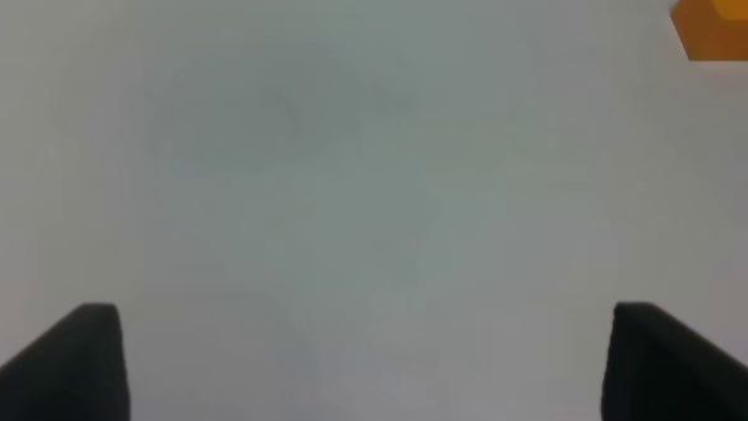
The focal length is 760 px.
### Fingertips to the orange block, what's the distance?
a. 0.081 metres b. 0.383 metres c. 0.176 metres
b. 0.383 metres

